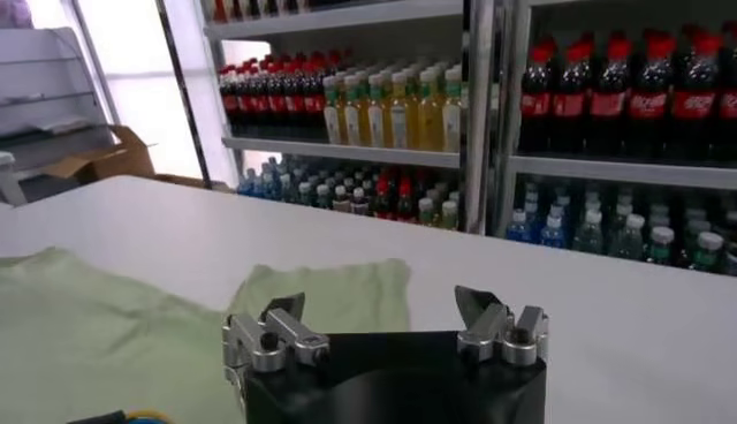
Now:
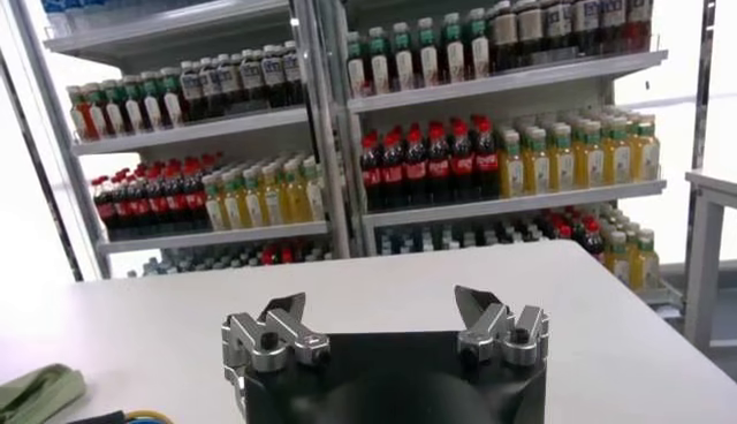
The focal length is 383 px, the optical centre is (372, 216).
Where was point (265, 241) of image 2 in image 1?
[383, 164]
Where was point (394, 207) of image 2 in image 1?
[558, 152]
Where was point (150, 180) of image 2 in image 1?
[272, 75]
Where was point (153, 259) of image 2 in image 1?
[272, 160]
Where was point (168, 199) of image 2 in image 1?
[287, 100]
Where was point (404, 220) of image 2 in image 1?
[565, 172]
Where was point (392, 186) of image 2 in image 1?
[563, 121]
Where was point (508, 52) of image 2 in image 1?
out of view
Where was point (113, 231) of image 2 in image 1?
[235, 125]
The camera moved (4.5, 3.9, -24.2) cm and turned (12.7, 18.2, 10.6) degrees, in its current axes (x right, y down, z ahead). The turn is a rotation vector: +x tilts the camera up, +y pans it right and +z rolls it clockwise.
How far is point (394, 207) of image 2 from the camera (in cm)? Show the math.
In image 1: (558, 152)
Lens distortion: small
With the camera's turn undone = (558, 152) rotated by (-12.7, -18.2, -10.6) degrees = (417, 221)
Disparity in x = 417 - 394 = 23 px
Pixels from centre = 417 - 372 = 45 px
Depth = (focal length * move right - pixels from centre * move ahead) / disparity = (383 * 4.5 - 45 * (-24.2)) / 23 = (1723.5 - (-1089)) / 23 = 2812.5 / 23 = 122.3 cm
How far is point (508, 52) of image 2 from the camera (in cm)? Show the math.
In image 1: out of view, so can't triangulate
Estimated depth ≈ 109.6 cm
